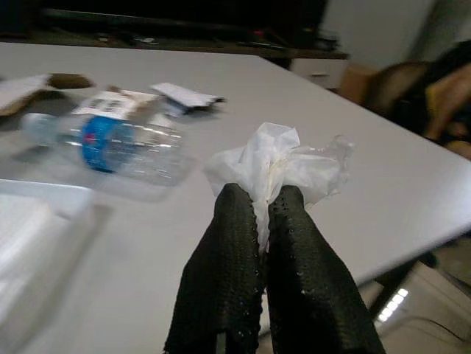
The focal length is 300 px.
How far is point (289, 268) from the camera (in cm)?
6.2
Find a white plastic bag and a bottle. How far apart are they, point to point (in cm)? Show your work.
White plastic bag: at (272, 162), depth: about 9.6 cm
Bottle: at (140, 151), depth: about 27.7 cm
Offset across the image: about 10.2 cm
Depth offset = 27.7 - 9.6 = 18.1 cm
Straight-line distance = sqrt(offset across the image^2 + depth offset^2) = sqrt(10.2^2 + 18.1^2) = 20.8 cm
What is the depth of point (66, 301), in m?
0.178
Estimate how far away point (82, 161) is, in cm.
29.9
